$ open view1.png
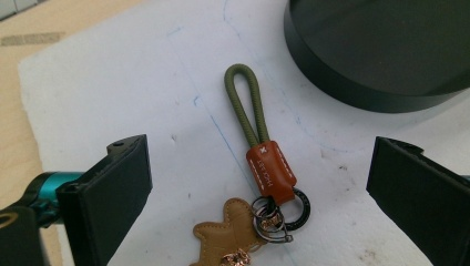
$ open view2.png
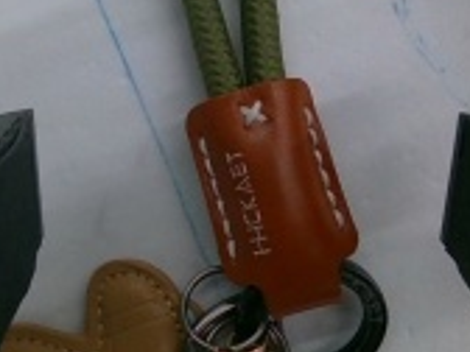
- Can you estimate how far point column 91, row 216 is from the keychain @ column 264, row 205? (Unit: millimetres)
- 36 millimetres
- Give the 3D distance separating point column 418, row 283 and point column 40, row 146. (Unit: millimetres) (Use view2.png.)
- 78 millimetres
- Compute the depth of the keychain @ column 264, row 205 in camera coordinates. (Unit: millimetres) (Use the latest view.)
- 105 millimetres
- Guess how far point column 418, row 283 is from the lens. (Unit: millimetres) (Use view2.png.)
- 123 millimetres
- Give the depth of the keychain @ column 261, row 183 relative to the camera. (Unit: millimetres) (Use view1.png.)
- 153 millimetres
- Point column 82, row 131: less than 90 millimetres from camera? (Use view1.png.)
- no
